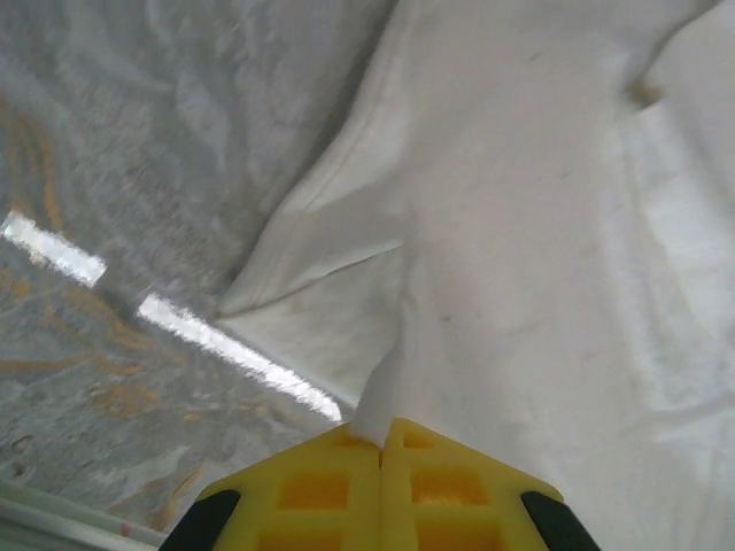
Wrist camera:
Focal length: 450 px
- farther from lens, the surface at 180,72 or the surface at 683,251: The surface at 683,251
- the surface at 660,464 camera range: 311 mm
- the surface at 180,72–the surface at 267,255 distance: 67 mm
